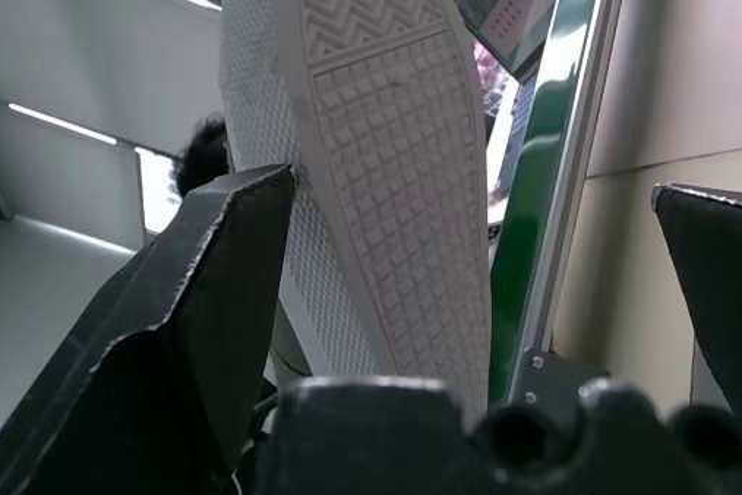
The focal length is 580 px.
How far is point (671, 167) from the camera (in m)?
0.410
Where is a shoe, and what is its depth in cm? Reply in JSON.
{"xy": [351, 84], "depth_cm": 11.2}
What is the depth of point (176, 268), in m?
0.063
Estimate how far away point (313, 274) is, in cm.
10.4
